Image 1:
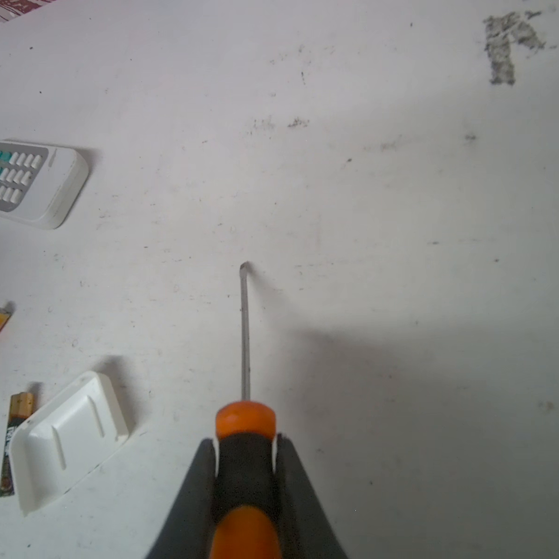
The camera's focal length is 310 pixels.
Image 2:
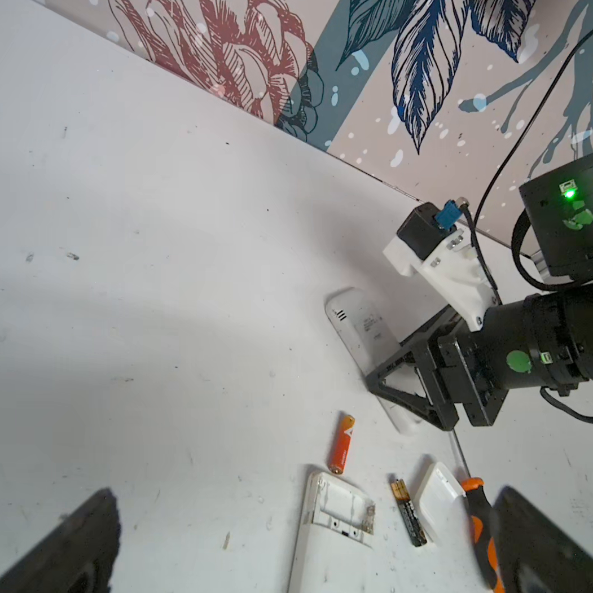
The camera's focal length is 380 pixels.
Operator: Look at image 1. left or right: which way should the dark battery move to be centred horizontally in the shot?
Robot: right
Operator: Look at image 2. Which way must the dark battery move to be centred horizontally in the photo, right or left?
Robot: left
